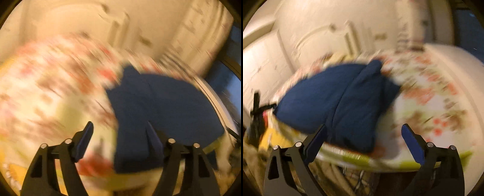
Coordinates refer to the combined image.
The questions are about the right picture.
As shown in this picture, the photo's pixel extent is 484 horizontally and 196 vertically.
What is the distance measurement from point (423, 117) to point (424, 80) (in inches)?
6.37

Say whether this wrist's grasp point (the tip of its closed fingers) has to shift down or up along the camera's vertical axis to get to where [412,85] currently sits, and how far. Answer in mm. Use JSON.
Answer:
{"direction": "up", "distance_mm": 84}

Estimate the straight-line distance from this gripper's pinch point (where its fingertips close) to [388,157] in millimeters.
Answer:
84

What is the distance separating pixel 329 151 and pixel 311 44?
181.5 centimetres

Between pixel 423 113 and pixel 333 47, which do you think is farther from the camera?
pixel 333 47

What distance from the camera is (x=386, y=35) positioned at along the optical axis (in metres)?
1.015

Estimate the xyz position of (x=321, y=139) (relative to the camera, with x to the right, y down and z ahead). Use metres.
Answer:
(-0.049, 0.046, 0.093)

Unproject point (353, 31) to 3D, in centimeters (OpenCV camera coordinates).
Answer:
(-14.5, -96.9, 106.4)

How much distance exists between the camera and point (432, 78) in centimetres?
27.4

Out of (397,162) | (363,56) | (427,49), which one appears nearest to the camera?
(397,162)

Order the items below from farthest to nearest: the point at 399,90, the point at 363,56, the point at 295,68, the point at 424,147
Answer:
the point at 295,68
the point at 363,56
the point at 399,90
the point at 424,147

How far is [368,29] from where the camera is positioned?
1.004m

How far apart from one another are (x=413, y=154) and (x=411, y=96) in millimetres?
200

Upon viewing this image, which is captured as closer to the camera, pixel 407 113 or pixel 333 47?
pixel 407 113

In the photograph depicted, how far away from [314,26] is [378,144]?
183.2 cm

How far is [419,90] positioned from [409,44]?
1.408 feet

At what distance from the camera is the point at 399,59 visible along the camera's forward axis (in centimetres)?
46.0

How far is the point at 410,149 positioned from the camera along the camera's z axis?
82 mm

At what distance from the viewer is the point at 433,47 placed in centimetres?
36.0

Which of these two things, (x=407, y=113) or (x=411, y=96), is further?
(x=411, y=96)

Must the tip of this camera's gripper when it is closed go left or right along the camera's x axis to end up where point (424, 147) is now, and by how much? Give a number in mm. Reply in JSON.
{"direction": "right", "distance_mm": 52}

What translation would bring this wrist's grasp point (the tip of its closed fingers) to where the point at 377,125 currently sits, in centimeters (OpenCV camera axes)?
(2.9, 2.1, 7.5)

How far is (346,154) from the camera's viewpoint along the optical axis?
158 mm

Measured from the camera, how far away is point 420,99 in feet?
0.733

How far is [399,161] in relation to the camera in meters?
0.132

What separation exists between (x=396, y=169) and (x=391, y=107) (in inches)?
5.99

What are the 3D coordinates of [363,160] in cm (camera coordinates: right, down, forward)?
(-0.1, 11.2, 14.7)
